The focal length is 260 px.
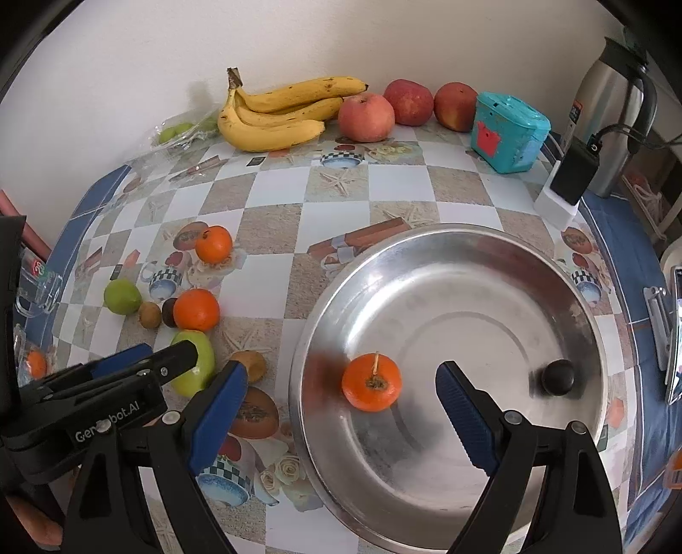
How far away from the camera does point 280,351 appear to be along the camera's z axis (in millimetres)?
189

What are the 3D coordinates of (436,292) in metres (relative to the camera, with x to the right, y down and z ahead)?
(0.075, 0.000, 0.192)

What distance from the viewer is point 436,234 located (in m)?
0.180

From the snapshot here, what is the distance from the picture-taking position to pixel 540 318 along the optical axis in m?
0.168

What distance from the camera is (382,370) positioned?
0.145 m

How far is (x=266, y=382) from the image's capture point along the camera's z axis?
0.586 feet

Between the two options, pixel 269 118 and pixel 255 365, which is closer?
pixel 255 365

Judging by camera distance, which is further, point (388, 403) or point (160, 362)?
point (388, 403)

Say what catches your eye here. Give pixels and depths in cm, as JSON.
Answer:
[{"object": "steel bowl", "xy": [503, 256], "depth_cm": 17.8}, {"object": "small orange", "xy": [372, 382], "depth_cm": 14.1}, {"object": "dark plum", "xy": [557, 377], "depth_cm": 13.4}]

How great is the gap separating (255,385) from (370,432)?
0.089 m

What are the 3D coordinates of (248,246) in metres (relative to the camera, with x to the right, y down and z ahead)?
(-0.088, -0.044, 0.237)

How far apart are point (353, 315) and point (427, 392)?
2.95 inches

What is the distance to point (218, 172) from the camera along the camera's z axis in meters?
0.304

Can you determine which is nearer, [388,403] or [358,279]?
[388,403]

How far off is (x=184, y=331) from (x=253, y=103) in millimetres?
333

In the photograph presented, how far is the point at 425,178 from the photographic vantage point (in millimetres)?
253

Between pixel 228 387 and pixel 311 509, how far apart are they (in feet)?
0.393

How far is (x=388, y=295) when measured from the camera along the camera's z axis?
192mm
